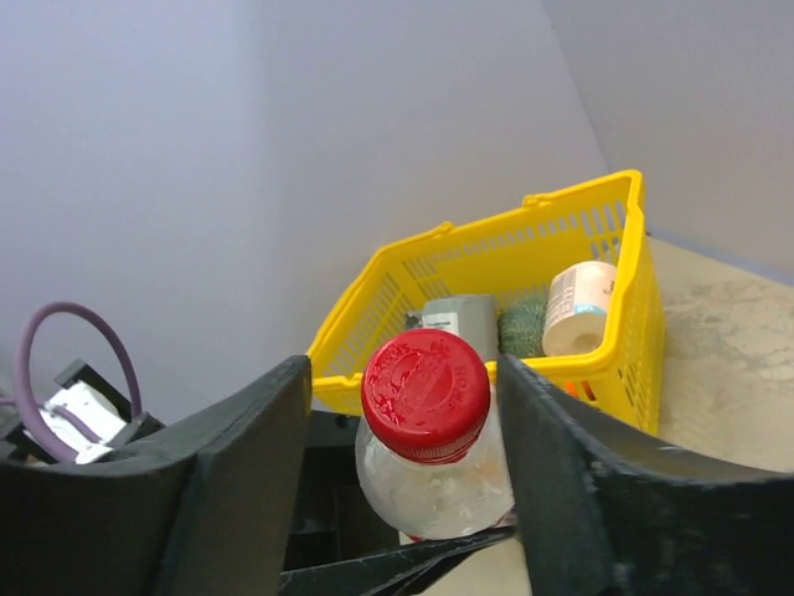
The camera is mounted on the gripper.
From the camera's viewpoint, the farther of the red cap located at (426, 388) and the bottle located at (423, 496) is the bottle.
